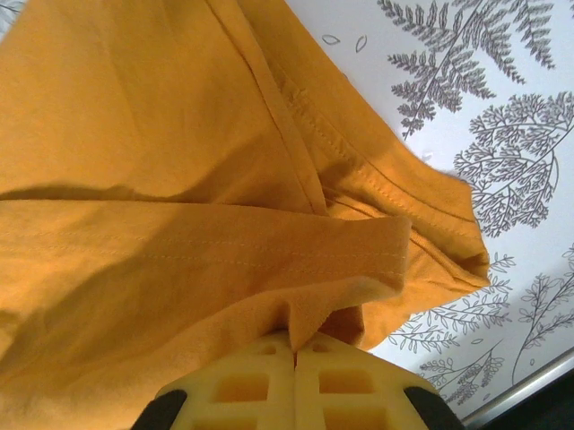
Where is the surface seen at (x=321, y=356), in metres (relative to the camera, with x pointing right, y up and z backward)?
(0.007, -0.031, -0.076)

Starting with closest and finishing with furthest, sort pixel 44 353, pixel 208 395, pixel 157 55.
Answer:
pixel 208 395
pixel 157 55
pixel 44 353

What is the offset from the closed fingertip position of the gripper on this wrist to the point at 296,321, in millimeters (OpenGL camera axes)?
(1, 9, 6)

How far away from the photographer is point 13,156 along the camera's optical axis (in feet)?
0.481

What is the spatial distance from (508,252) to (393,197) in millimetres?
64

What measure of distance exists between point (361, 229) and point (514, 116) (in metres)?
0.088

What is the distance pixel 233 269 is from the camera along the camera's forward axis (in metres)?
0.145

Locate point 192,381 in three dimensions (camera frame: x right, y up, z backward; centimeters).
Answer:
(-1.9, -3.2, -6.6)

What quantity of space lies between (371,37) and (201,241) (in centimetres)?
10.8

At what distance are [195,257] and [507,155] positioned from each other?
14.2 cm

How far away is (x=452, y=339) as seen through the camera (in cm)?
17.7

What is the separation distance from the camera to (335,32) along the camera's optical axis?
0.138 m

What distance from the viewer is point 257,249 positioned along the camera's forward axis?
14.2cm

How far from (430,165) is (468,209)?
0.027 m

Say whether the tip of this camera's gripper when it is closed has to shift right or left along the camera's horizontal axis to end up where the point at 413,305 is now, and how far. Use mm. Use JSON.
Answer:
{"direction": "right", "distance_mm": 54}

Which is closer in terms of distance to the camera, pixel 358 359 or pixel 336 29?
pixel 358 359

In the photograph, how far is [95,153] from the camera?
147 mm

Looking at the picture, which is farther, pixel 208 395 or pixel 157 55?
pixel 157 55

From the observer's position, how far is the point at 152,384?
135 millimetres

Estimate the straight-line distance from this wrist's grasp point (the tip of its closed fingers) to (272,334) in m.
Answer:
0.010

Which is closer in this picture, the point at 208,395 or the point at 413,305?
the point at 208,395

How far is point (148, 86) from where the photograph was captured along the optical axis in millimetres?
140

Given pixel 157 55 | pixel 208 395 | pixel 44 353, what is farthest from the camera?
pixel 44 353

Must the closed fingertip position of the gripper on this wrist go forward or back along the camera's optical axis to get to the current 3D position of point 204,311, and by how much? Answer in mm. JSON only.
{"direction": "forward", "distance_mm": 53}

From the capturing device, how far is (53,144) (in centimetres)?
14.6

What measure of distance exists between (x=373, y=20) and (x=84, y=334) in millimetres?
182

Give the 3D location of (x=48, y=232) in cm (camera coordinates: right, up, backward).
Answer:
(-10.5, -0.8, -15.2)
